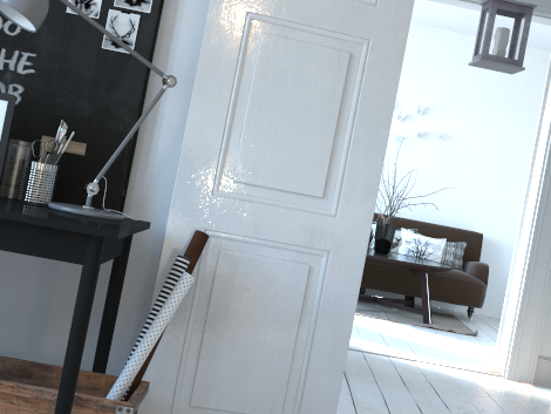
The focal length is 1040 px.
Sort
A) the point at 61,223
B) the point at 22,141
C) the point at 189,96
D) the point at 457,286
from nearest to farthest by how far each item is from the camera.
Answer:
the point at 61,223 < the point at 22,141 < the point at 189,96 < the point at 457,286

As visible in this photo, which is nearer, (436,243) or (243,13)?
(243,13)

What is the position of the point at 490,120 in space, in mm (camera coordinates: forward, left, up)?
(10515, -2207, 890)

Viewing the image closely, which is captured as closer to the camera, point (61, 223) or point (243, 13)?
point (61, 223)

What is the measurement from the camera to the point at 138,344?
3192 millimetres

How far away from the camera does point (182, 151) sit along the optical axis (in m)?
3.37

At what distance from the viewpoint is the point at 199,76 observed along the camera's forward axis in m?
3.36

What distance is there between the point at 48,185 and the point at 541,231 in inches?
159

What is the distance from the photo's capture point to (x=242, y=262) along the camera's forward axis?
342 centimetres

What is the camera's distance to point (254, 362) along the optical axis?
11.3 ft

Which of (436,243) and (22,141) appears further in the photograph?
(436,243)

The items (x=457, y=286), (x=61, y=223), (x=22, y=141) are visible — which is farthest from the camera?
(x=457, y=286)

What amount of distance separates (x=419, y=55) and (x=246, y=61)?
7.36m

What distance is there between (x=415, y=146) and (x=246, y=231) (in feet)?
24.0

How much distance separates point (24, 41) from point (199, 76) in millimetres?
608

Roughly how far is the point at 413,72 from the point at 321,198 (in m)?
7.30

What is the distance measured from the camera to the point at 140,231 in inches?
126

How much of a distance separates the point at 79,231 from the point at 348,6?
1.23 metres

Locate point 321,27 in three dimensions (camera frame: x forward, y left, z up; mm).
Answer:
(3413, -153, 592)

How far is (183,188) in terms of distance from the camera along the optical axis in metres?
3.38

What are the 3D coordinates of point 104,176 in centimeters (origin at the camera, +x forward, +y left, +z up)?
(349, 56, 10)

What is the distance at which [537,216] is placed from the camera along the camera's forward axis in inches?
257

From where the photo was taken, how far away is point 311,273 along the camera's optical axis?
346cm
